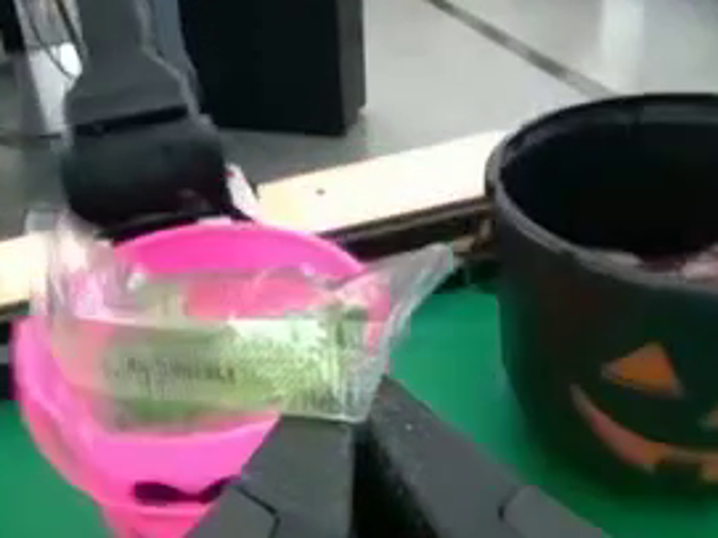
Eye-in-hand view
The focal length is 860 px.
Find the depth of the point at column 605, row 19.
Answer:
In this image, the depth of the point at column 605, row 19 is roughly 346.3 centimeters.
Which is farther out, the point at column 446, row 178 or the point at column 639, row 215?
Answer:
For the point at column 446, row 178 versus the point at column 639, row 215, the deeper object is the point at column 446, row 178.
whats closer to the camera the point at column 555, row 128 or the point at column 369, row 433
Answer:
Comparing how far the point at column 555, row 128 and the point at column 369, row 433 are from the camera, the nearer is the point at column 369, row 433.
